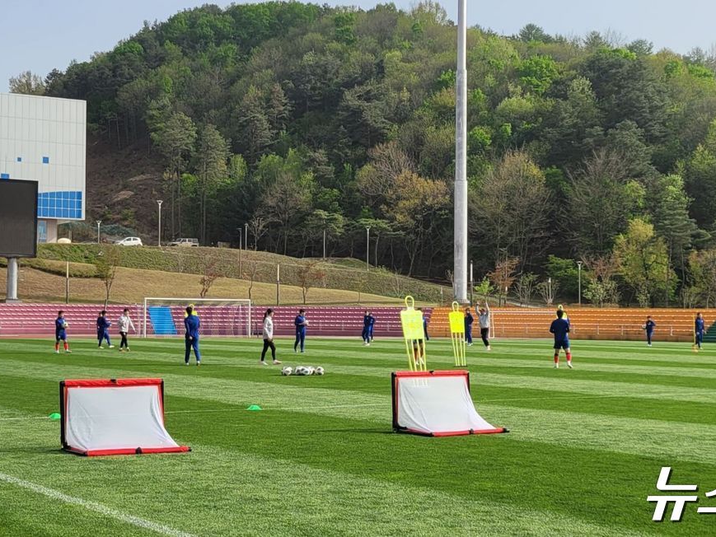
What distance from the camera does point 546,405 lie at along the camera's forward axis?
64.4 ft

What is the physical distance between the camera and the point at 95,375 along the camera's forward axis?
2743cm

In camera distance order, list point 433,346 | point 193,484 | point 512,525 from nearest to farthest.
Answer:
point 512,525 < point 193,484 < point 433,346

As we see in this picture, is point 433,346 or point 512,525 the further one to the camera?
point 433,346

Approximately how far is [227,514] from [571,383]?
16.8 metres

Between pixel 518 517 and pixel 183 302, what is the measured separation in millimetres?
67566

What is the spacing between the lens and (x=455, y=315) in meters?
28.1

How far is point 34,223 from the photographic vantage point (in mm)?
65906

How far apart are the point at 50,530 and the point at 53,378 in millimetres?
17960

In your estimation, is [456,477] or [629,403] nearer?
[456,477]

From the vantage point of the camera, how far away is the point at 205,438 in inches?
575

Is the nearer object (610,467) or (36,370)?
(610,467)

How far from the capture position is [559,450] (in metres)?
13.6

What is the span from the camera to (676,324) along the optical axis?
200 feet

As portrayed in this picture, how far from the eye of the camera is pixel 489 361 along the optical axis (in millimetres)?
34769

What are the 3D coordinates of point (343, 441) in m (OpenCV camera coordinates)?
(-0.18, 2.24, 14.42)

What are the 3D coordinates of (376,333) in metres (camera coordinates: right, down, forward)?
(1.10, 3.86, 65.74)

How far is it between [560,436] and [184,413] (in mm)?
6143

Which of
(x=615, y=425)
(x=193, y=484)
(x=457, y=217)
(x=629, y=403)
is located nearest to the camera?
(x=193, y=484)

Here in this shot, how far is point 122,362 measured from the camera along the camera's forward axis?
33.4 metres

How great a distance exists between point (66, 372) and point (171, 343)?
2156cm

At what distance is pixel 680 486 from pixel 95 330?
58.6 metres

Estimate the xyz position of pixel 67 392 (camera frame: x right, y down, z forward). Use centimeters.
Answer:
(-351, 150, 1325)
